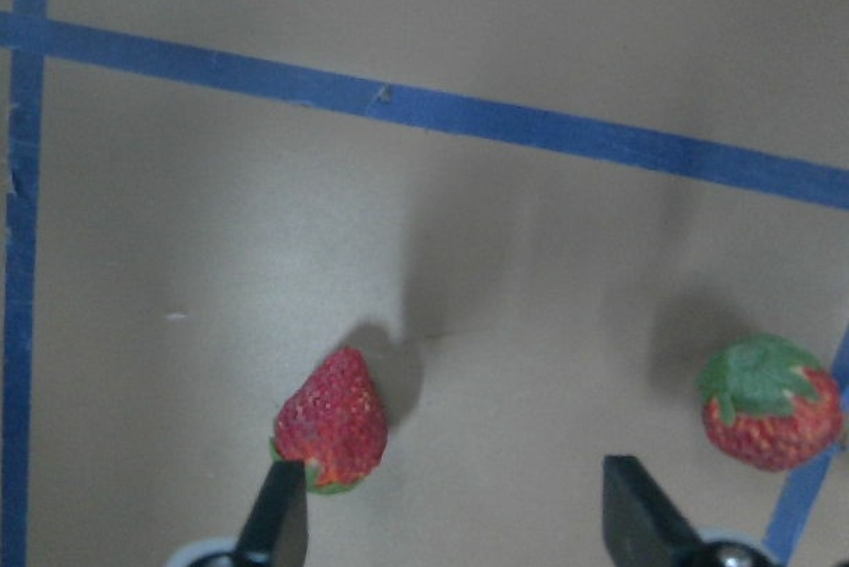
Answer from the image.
How much approach distance remains between the fingertips and the strawberry at <332, 426>?
Looks like 1.0 centimetres.
Determine whether the strawberry at <332, 426> is positioned to the right of the gripper in the frame.
no
